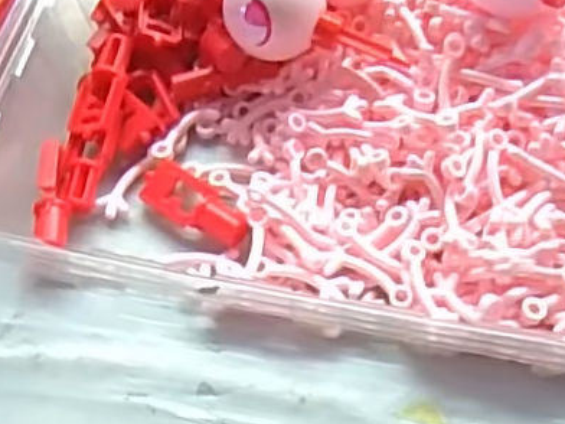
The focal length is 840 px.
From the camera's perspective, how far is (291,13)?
268 millimetres

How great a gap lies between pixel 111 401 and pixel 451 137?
0.131m

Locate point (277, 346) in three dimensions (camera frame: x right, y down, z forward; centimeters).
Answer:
(-0.1, 4.1, 25.8)

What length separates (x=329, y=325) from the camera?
0.256 metres

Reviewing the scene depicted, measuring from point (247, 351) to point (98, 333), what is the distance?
4.6 centimetres

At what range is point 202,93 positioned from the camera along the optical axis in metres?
0.294

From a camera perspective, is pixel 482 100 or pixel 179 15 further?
pixel 179 15

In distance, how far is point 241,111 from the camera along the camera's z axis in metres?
0.293

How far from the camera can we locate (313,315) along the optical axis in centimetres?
25.5

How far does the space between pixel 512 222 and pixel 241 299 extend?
0.278ft

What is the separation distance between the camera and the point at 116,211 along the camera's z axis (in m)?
0.279

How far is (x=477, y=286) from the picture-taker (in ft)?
0.830

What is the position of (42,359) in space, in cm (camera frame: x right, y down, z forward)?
(-7.2, 4.4, 25.6)

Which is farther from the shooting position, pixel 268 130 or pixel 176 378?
pixel 268 130

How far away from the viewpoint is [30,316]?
0.265 m

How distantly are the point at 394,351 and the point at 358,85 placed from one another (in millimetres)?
89

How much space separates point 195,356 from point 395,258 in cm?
6.8

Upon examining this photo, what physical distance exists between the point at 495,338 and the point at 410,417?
0.034m

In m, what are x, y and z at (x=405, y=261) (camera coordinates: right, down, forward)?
(0.038, 0.015, 0.256)

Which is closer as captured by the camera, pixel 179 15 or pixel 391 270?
pixel 391 270

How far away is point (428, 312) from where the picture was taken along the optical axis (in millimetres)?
248
